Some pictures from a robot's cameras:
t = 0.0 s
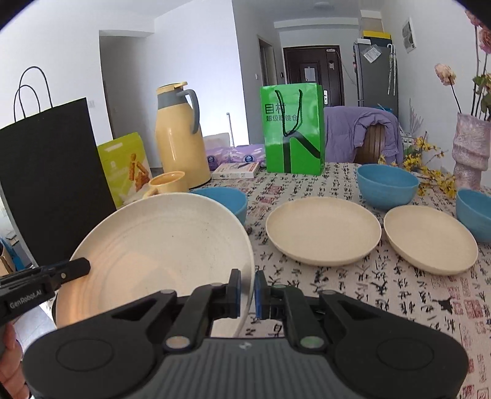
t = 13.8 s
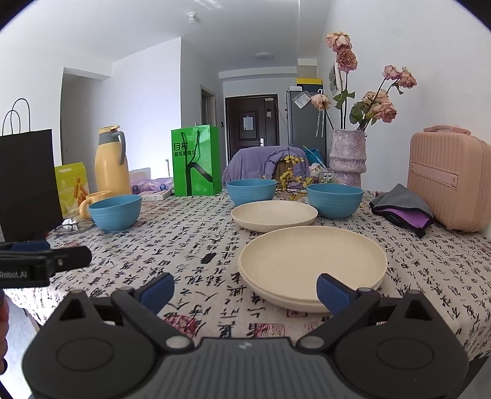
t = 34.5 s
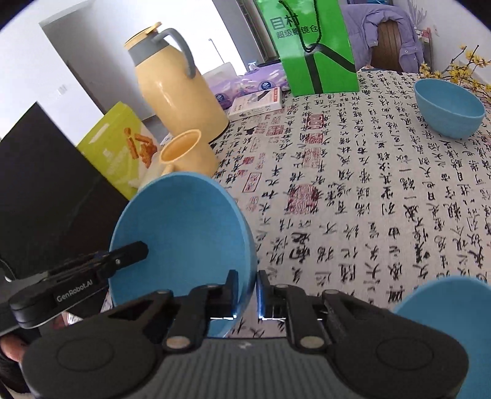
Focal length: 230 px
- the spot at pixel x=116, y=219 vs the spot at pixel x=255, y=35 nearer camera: The spot at pixel x=116, y=219.
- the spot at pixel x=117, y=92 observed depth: 113.5 inches.
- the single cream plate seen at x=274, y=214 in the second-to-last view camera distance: 22.4 inches.
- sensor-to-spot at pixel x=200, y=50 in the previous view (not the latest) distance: 114.8 inches.
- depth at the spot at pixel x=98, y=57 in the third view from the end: 70.3 inches.
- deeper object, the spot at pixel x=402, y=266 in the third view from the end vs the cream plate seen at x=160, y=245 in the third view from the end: The spot at pixel x=402, y=266 in the third view from the end.
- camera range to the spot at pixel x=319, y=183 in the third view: 12.3 inches.
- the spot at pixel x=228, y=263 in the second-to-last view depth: 13.6 inches.
